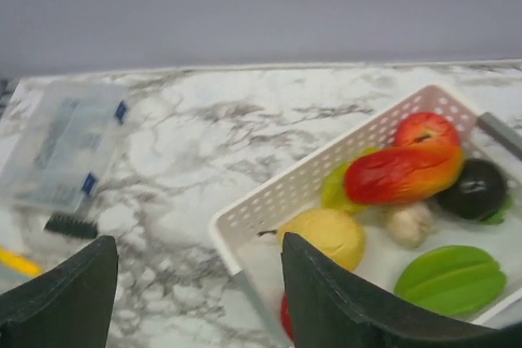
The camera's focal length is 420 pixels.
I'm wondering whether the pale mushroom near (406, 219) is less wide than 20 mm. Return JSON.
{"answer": false}
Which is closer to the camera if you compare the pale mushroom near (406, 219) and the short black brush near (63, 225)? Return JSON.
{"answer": "pale mushroom"}
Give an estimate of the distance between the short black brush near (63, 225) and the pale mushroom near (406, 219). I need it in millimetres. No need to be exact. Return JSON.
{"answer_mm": 413}
